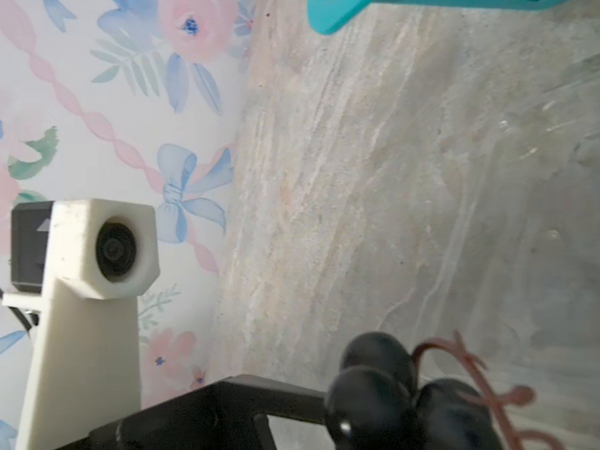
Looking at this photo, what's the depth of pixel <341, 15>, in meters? 0.22 meters
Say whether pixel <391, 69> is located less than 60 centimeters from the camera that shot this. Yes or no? yes
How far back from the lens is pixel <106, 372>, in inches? 6 inches
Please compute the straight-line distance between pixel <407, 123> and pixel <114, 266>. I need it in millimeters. 269 millimeters
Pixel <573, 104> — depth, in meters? 0.24 meters
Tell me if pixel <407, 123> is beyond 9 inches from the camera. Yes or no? yes
